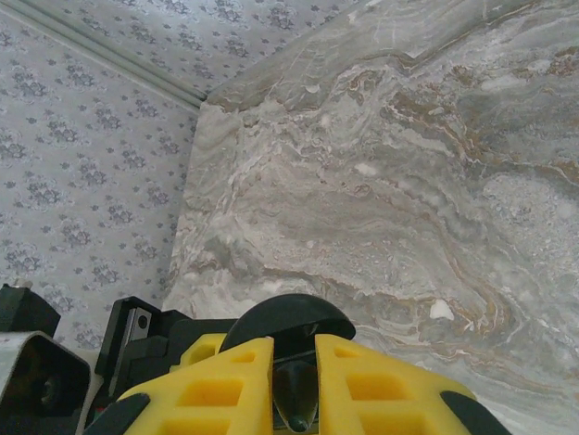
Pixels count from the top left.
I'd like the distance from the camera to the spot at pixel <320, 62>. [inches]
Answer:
Maybe 21.3 inches.
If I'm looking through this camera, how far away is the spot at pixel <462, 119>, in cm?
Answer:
The spot at pixel <462, 119> sits about 35.7 centimeters away.
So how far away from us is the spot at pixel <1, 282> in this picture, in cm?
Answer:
Maybe 55.9 centimeters.
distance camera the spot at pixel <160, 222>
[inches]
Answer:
The depth is 29.7 inches.
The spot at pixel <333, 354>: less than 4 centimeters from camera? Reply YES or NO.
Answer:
NO
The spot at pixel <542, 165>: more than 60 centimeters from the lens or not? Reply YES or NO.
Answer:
NO
